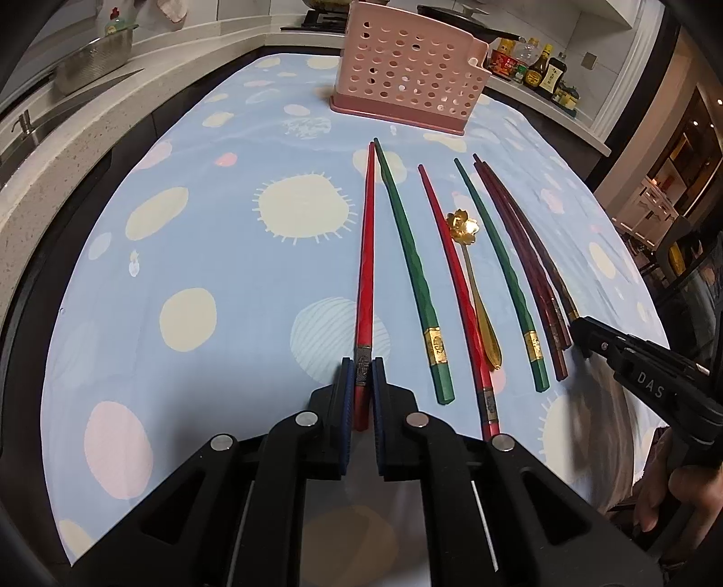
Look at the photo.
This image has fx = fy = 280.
Question: Quick one: how much further out is the pink perforated utensil holder at (406, 72) than point (234, 212)? Roughly is fine.
Answer: Approx. 8 centimetres.

Question: how far away is the gold flower spoon at (470, 270) from the pink perforated utensil holder at (406, 72)
Roughly is fine.
Answer: Approx. 24 centimetres.

Question: The blue patterned tablecloth at (225, 280) and the gold flower spoon at (470, 270): which one is nearer to the camera?
Answer: The blue patterned tablecloth.

Question: Point (357, 197) vs point (339, 466), which is nearer the lens?
Answer: Point (339, 466).

Question: From where this photo was taken, how far away is point (537, 448)? Roughly is fine.
Answer: Approx. 12 centimetres.

Question: Point (517, 257): less than 50 centimetres from camera?
Answer: Yep.

Question: How far does point (387, 165) lie from the point of view of this shot? Roughly is fine.
Answer: Approx. 22 centimetres.

Question: Quick one: depth of point (244, 113)? Roughly is fine.
Answer: Approx. 24 centimetres.

